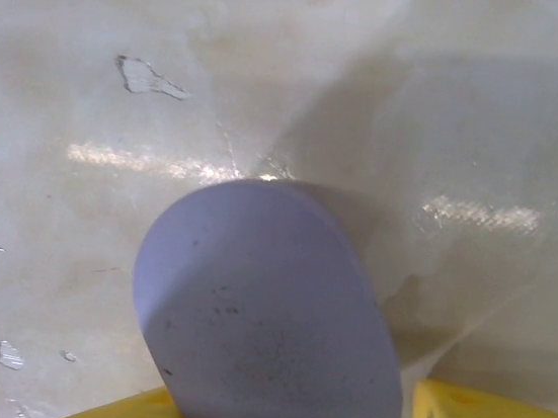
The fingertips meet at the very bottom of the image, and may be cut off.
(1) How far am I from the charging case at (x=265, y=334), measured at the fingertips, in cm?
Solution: Something like 3.3 cm.
